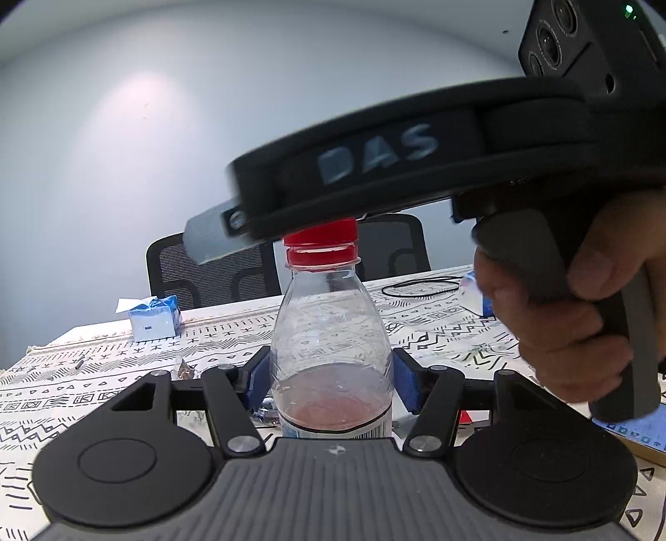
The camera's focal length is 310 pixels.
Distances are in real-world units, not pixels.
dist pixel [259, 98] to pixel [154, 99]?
550 mm
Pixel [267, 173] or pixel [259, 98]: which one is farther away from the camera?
pixel [259, 98]
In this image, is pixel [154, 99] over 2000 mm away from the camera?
no
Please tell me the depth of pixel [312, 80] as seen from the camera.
1414 mm
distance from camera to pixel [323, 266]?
127 mm
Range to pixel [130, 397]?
78 mm
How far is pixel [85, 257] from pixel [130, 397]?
1619 mm
